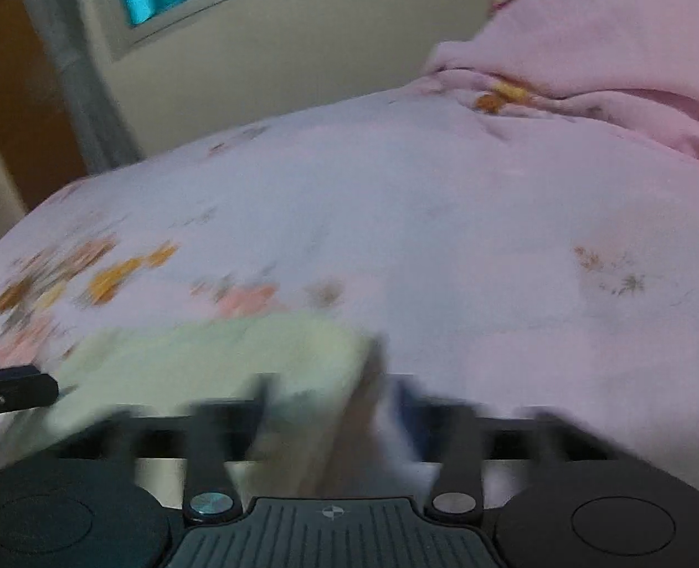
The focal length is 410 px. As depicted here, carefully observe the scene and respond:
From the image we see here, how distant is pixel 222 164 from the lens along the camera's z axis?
53.4cm

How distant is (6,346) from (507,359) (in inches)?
16.52

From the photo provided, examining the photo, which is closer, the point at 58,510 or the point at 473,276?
the point at 58,510

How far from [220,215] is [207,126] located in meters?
1.354

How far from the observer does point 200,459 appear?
6.6 centimetres

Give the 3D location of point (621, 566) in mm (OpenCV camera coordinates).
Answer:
(39, 40, 39)

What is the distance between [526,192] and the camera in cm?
24.4

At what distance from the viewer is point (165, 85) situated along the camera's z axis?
144.8 centimetres

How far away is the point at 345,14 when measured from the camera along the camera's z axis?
1.192 metres

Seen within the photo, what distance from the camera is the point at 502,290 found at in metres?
0.189

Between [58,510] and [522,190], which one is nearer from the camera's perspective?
[58,510]

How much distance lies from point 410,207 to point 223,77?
143.2 cm

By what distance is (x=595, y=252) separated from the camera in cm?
18.4

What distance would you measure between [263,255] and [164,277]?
8.9cm

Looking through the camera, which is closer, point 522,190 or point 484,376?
point 484,376

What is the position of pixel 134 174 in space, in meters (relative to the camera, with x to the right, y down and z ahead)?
(-0.421, -0.217, 0.718)

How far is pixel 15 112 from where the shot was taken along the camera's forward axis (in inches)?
61.97

